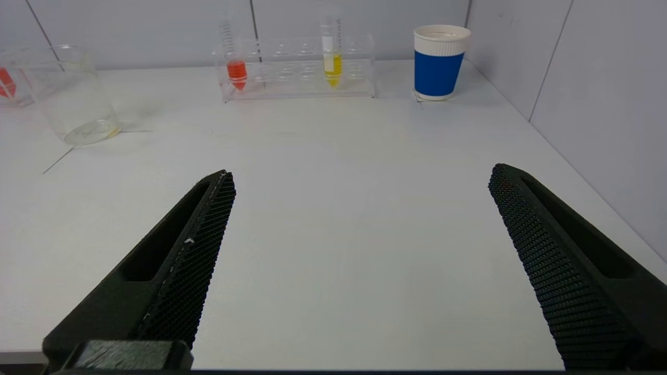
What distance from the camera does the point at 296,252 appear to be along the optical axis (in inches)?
11.24

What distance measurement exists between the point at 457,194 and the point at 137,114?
0.47 m

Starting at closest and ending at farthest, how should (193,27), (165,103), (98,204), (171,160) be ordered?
(98,204), (171,160), (165,103), (193,27)

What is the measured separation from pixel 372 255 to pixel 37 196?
0.36 meters

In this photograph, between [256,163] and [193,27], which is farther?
[193,27]

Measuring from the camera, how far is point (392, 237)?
0.971ft

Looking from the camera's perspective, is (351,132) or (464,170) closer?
(464,170)

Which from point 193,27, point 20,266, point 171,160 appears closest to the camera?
point 20,266

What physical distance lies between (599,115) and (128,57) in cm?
77.3

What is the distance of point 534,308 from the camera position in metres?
0.24

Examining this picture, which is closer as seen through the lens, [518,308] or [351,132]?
[518,308]

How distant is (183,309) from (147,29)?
2.364ft

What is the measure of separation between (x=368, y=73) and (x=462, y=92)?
15.2 centimetres

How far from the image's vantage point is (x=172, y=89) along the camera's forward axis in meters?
0.58

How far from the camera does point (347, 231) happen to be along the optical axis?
0.996 feet

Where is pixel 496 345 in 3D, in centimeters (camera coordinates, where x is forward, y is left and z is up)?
(21.8, -10.4, -9.9)

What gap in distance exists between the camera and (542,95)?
419mm

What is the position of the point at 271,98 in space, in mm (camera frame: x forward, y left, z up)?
(532, 102, 146)

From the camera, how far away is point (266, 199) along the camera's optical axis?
1.124ft

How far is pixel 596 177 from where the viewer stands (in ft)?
1.10

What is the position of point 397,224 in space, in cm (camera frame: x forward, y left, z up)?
(30.7, -5.6, -3.0)

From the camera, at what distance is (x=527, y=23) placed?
44.4 cm

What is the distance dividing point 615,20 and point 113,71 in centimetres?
78.3
